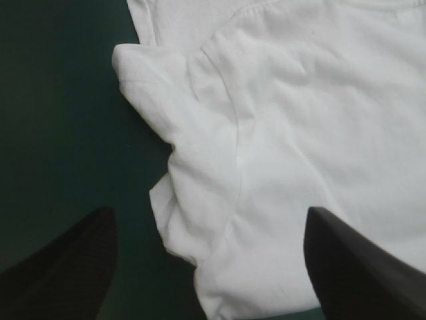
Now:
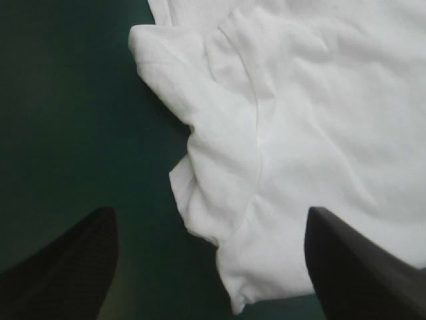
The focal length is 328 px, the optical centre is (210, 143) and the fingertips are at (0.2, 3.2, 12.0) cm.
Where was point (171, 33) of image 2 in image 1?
[155, 52]
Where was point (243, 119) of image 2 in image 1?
[223, 139]
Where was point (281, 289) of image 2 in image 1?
[258, 308]
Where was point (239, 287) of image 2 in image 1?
[216, 307]
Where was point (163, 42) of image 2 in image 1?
[147, 61]
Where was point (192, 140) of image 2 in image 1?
[172, 158]
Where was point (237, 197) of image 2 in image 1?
[216, 217]
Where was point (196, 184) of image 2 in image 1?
[175, 202]
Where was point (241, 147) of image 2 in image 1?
[221, 166]
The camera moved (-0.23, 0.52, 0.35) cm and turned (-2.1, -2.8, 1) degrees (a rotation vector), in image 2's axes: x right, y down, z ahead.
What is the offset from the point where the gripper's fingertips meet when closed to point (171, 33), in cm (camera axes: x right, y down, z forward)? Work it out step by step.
Match in image 1: (155, 52)
Lens distortion: small
Corrected for the turn = (155, 52) rotated by (2.1, 2.8, -1) degrees = (169, 40)
Parallax in y = 40 - 33 = 7 px, too small to triangulate
Depth by eye: about 24.9 cm
Right of the camera = (x - centre x) * depth / focal length = (171 - 210) * 24.9 / 328 = -3.0 cm
Down from the camera = (y - centre y) * depth / focal length = (33 - 143) * 24.9 / 328 = -8.4 cm
Offset = (right, down, depth) - fingertips = (-3.0, -8.4, 24.9) - (0.2, 3.2, 12.0) = (-3.2, -11.6, 12.9) cm
Between the fingers? no
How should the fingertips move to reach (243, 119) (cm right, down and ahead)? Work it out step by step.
Match in image 1: (223, 139)
Lens distortion: small
Corrected for the turn = (223, 139) rotated by (2.1, 2.8, -1) degrees = (239, 127)
Parallax in y = 127 - 119 = 8 px, too small to triangulate
Depth by eye: about 24.7 cm
Right of the camera = (x - centre x) * depth / focal length = (243 - 210) * 24.7 / 328 = 2.5 cm
Down from the camera = (y - centre y) * depth / focal length = (119 - 143) * 24.7 / 328 = -1.8 cm
Offset = (right, down, depth) - fingertips = (2.5, -1.8, 24.7) - (0.2, 3.2, 12.0) = (2.3, -5.0, 12.7) cm
Between the fingers? no
